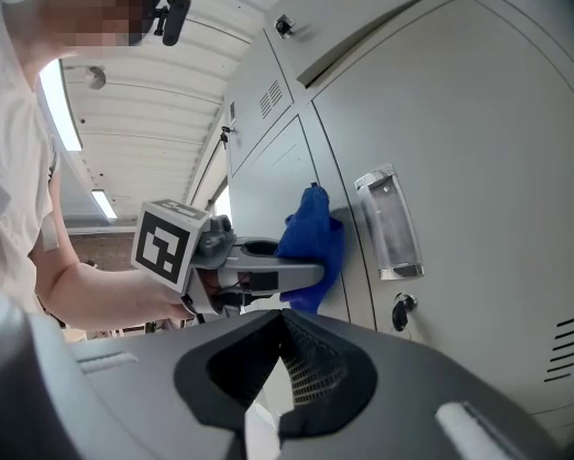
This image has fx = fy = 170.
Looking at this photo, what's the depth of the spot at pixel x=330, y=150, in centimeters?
approximately 18.8 centimeters
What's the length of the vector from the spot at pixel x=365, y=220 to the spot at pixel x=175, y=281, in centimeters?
approximately 18.7 centimeters
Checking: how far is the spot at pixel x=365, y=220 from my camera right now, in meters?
approximately 0.160 meters
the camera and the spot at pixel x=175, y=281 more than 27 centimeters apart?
no
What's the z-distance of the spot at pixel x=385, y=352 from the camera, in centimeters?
approximately 5.6 centimeters
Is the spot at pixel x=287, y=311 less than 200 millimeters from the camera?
yes
